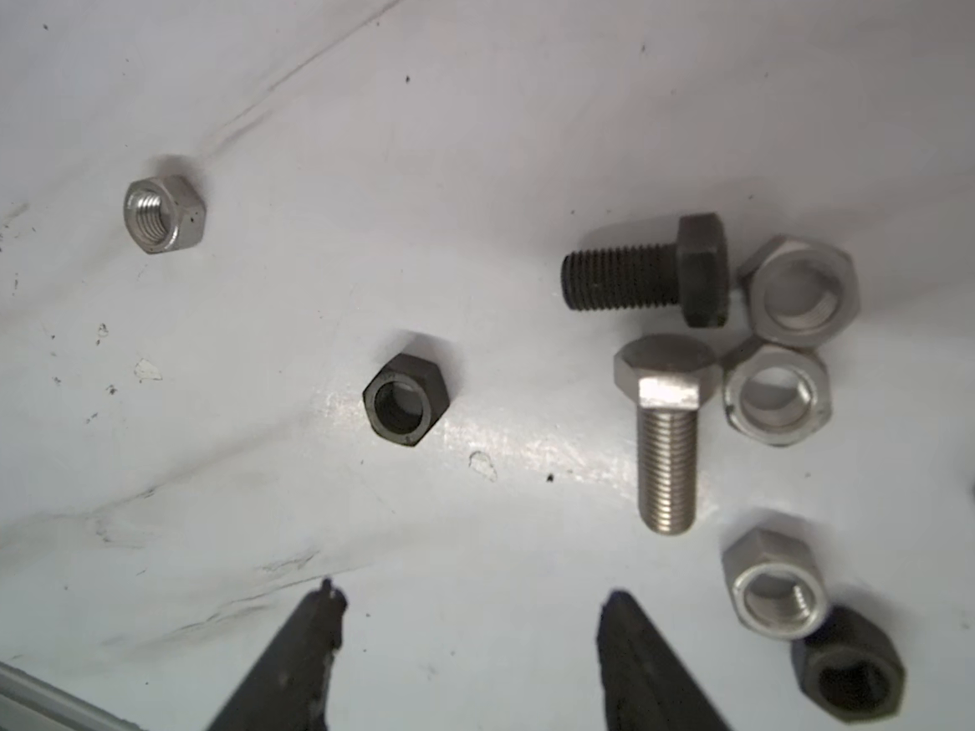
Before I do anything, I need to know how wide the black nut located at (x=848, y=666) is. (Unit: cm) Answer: 2.5 centimeters
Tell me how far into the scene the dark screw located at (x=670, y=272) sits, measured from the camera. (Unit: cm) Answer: 13.6 centimeters
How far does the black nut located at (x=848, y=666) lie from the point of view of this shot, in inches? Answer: 6.0 inches
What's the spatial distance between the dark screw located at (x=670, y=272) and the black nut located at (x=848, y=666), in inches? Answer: 4.6 inches
